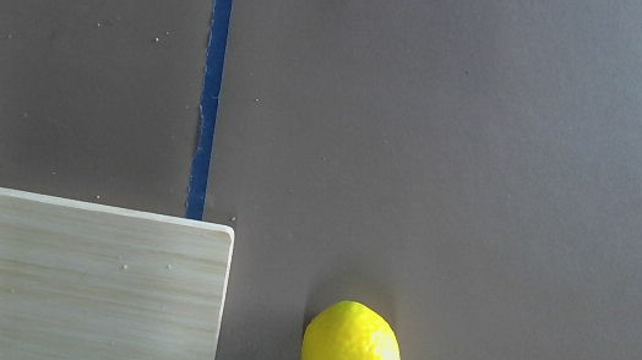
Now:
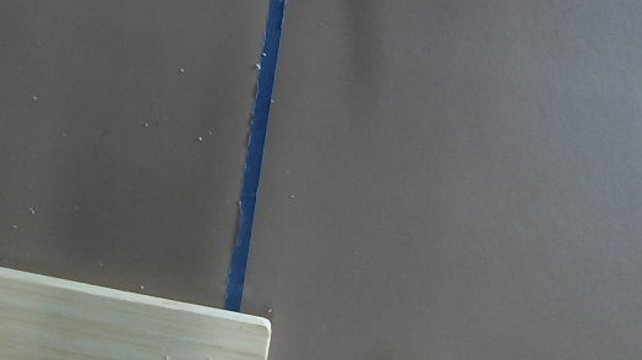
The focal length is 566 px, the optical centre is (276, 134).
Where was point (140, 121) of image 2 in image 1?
[91, 20]
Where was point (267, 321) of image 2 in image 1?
[230, 229]
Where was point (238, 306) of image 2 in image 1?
[199, 214]
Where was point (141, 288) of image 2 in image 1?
[97, 197]
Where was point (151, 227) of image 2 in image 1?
[106, 133]
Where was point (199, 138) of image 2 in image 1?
[155, 39]
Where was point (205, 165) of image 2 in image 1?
[162, 68]
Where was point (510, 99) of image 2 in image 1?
out of view
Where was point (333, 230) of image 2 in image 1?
[300, 135]
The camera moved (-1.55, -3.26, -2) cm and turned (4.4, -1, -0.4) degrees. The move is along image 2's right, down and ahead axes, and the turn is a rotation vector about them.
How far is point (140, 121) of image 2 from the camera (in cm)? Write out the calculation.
Match in image 1: (91, 20)
Lens distortion: small
Corrected for the turn = (91, 20) rotated by (-4.4, 1, 0.4) degrees = (105, 64)
Disparity in y = 64 - 121 = -57 px
Pixels from centre = 64 - 134 = -70 px
Depth = (focal length * move down - pixels from centre * move ahead) / disparity = (566 * (-3.26) - (-70) * (-2)) / (-57) = (-1845.16 - 140) / (-57) = -1985.16 / (-57) = 34.8 cm
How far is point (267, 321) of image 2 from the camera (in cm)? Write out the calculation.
Match in image 1: (230, 229)
Lens distortion: small
Corrected for the turn = (230, 229) rotated by (-4.4, 1, 0.4) degrees = (238, 274)
Disparity in y = 274 - 321 = -47 px
Pixels from centre = 274 - 134 = 140 px
Depth = (focal length * move down - pixels from centre * move ahead) / disparity = (566 * (-3.26) - 140 * (-2)) / (-47) = (-1845.16 - (-280)) / (-47) = -1565.16 / (-47) = 33.3 cm
